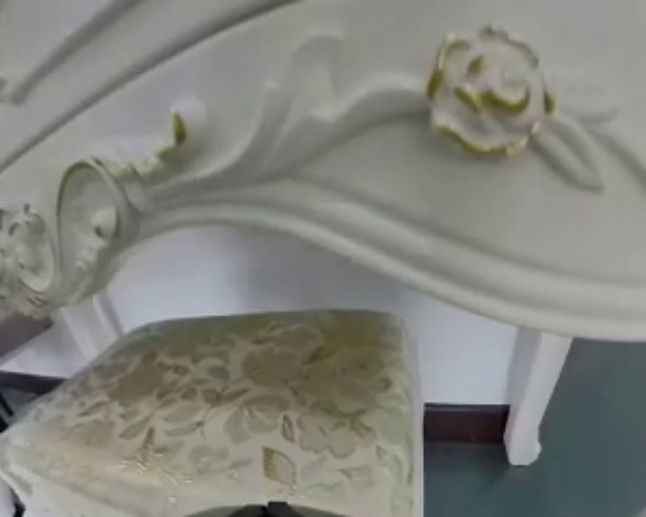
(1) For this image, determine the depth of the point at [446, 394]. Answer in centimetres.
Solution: Approx. 60.0 centimetres
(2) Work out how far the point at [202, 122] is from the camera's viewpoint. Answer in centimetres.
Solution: Approx. 9.7 centimetres
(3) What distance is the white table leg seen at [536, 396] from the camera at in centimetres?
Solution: Approx. 46.2 centimetres
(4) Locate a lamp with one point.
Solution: Not in the image
